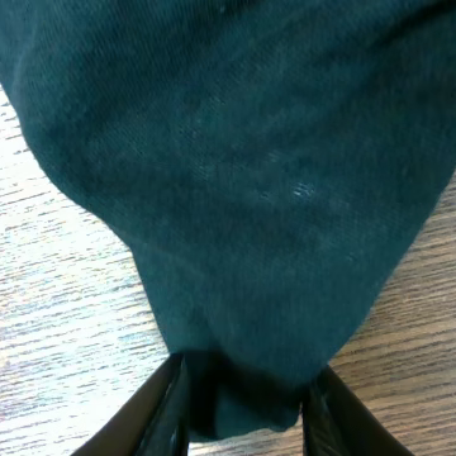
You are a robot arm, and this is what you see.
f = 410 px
In the wrist camera view, aligning the jaws with the cloth at (x=255, y=126) takes a move of 0.002 m to the right and 0.056 m up.
